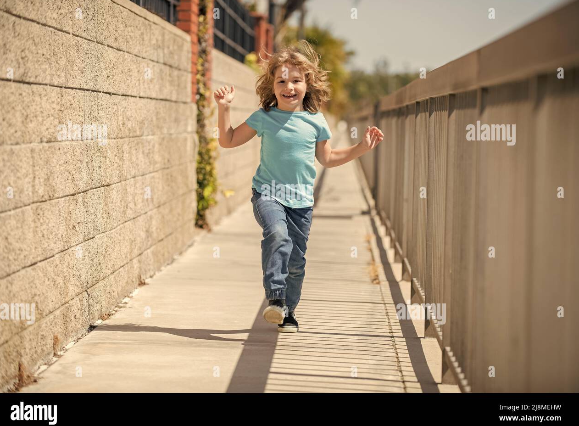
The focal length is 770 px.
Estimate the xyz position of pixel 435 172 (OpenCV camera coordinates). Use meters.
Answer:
(0.86, -0.24, 4.56)

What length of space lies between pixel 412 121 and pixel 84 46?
298cm

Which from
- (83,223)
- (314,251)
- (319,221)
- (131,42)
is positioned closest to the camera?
(83,223)

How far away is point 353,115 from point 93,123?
27.6m

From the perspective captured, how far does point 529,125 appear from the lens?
8.29ft

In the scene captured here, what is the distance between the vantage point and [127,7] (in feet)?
18.2

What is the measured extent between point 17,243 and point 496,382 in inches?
87.0

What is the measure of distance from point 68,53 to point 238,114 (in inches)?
304

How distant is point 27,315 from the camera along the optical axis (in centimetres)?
372

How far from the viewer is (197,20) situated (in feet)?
29.0

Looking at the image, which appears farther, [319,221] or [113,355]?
[319,221]

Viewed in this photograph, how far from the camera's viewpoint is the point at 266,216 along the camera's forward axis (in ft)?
14.9

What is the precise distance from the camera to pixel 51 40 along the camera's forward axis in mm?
3996

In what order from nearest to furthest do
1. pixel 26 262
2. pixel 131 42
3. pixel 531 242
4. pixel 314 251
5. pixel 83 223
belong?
pixel 531 242 < pixel 26 262 < pixel 83 223 < pixel 131 42 < pixel 314 251

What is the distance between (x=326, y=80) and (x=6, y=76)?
2.18 metres

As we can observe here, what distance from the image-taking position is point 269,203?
458 centimetres

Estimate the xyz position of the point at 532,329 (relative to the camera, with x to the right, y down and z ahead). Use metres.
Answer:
(0.79, 0.38, 2.51)

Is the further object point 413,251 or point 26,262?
point 413,251

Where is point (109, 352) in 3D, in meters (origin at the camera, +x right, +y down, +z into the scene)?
(-0.98, 0.76, 4.22)

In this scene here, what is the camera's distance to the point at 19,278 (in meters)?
3.62

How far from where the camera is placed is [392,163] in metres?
8.75

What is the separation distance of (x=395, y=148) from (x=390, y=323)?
11.5 feet

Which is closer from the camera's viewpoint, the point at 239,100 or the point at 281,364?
the point at 281,364
